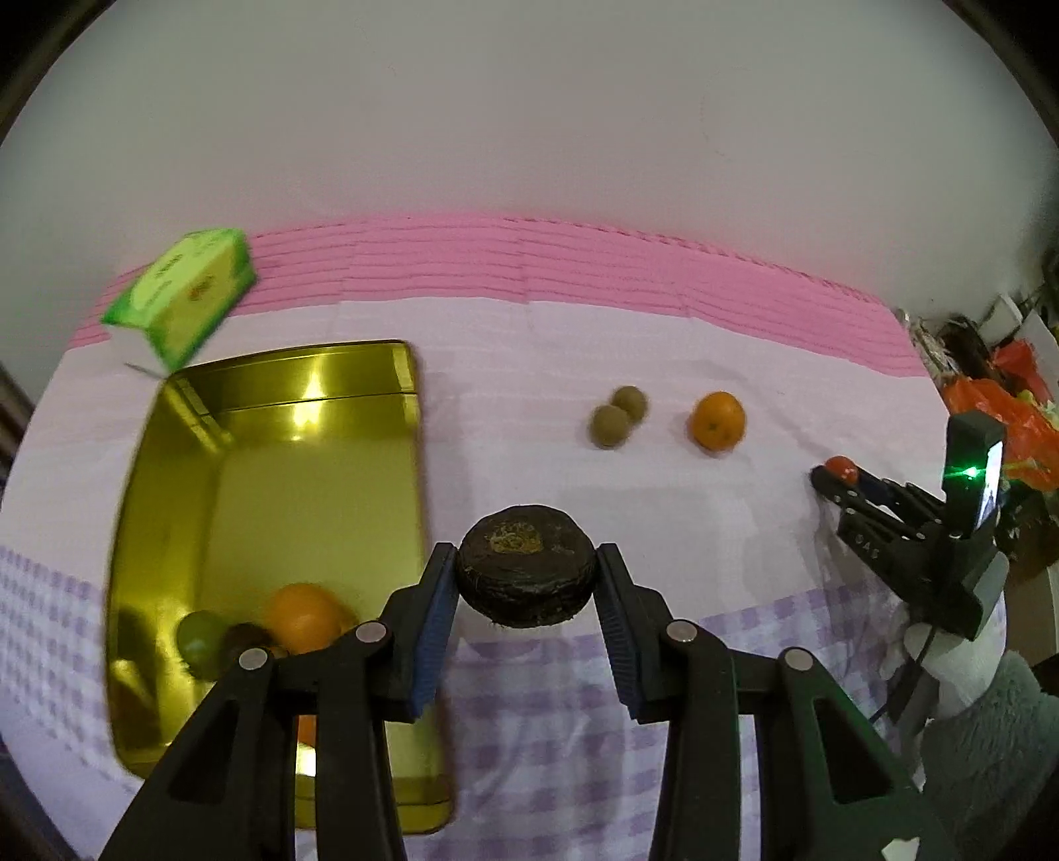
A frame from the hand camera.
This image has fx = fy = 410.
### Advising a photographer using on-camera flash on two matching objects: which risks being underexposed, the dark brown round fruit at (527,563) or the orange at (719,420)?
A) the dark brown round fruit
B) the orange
B

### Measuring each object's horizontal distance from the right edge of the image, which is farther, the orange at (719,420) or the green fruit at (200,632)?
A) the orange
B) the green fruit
B

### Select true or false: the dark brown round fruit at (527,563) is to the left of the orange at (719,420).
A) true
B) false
A

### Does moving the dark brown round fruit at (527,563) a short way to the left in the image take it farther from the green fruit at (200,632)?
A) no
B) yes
A

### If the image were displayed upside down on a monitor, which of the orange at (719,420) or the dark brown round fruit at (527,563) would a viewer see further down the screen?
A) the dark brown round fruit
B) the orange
B

